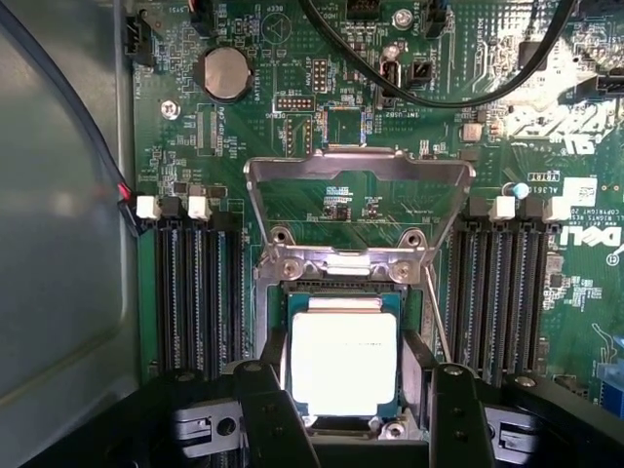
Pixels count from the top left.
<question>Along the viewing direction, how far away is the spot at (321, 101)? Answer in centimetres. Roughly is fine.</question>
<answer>Somewhere near 16 centimetres.</answer>
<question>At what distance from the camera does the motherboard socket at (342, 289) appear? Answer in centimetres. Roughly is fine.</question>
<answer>I'd say 16 centimetres.</answer>
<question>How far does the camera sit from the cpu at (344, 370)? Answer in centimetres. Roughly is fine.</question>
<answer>Somewhere near 15 centimetres.</answer>
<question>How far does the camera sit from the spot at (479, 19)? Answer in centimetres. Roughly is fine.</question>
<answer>It's roughly 15 centimetres from the lens.</answer>
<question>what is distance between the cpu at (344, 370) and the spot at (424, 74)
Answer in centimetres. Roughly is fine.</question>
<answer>Around 12 centimetres.</answer>
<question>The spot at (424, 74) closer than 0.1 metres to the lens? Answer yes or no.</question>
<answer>no</answer>
